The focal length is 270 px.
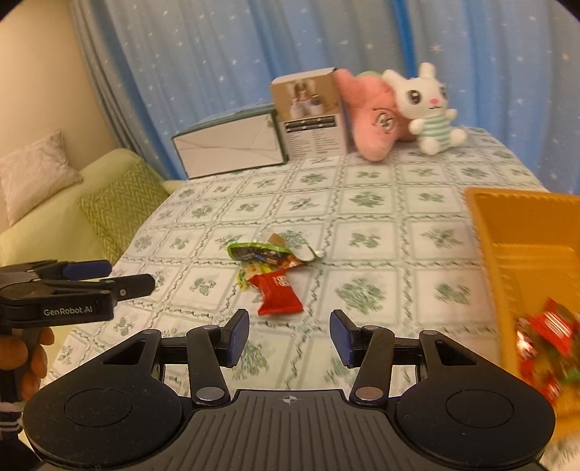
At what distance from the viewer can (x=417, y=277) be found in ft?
0.883

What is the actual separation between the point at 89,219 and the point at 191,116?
677 millimetres

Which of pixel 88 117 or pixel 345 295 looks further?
pixel 88 117

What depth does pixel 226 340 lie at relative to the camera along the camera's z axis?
9.5 centimetres

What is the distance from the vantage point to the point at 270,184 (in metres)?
0.515

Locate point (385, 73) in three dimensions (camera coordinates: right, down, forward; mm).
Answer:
(192, -353, 430)

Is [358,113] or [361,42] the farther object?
[361,42]

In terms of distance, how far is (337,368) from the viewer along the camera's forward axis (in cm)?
22.1

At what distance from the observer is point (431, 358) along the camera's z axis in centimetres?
6.8

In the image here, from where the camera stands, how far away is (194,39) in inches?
29.64

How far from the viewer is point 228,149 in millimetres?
585

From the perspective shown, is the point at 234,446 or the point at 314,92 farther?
the point at 314,92

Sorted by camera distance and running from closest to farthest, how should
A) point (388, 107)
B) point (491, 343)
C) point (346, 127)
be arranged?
point (491, 343)
point (388, 107)
point (346, 127)

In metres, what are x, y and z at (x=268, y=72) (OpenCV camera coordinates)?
(-0.069, -0.606, 0.776)

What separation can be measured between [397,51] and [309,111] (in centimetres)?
31.3

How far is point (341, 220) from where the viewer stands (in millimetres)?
375

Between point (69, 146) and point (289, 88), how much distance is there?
1.364 metres

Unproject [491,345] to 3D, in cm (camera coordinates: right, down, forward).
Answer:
(18.5, 8.6, 18.6)

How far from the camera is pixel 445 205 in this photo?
34.1 centimetres

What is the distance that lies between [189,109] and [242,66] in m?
0.380

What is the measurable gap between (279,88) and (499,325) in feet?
1.776

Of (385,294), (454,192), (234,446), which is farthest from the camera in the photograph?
(454,192)

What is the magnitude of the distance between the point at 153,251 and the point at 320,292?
0.321 m
